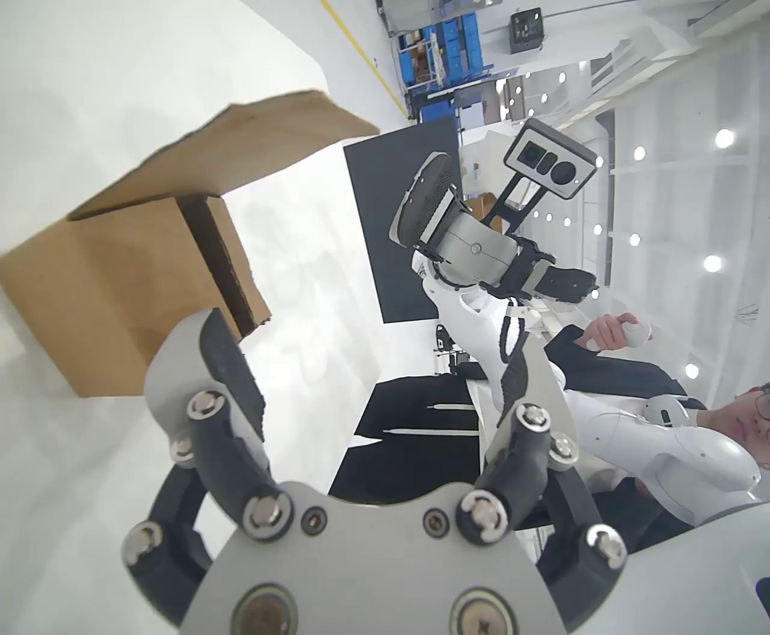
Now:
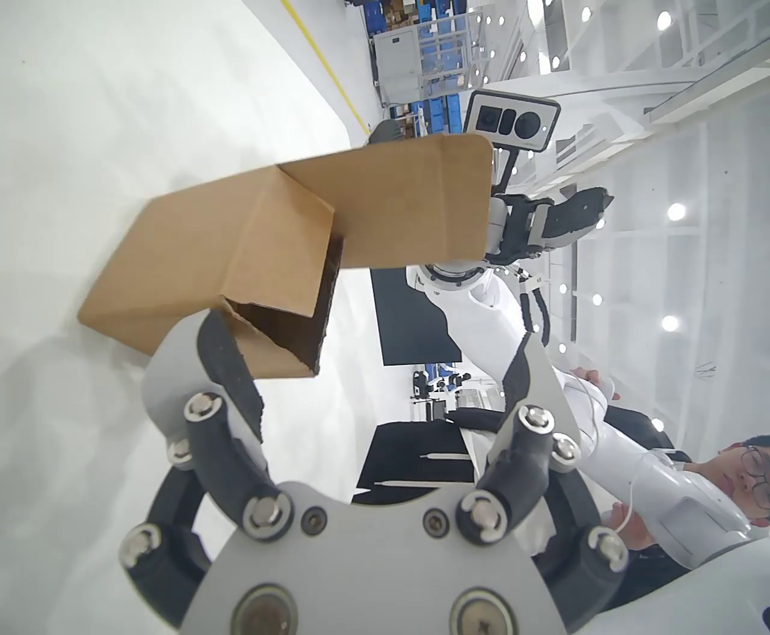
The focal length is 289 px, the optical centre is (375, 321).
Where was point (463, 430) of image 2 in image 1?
[469, 382]
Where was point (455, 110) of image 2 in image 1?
[473, 32]
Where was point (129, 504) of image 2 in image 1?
[83, 474]
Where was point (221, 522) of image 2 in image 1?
hidden
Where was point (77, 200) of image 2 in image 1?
out of view
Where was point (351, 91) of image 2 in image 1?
[353, 22]
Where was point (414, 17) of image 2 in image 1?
out of view
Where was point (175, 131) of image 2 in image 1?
[88, 109]
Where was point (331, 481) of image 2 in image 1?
[322, 439]
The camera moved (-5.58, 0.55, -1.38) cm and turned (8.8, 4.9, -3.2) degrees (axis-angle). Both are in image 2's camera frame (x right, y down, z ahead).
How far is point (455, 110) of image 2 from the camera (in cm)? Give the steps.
In image 1: (473, 32)
Lens distortion: too large to triangulate
Depth by eye: about 582.9 cm
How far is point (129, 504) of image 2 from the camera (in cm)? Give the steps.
In image 1: (83, 474)
Lens distortion: too large to triangulate
Depth by eye: about 12.8 cm
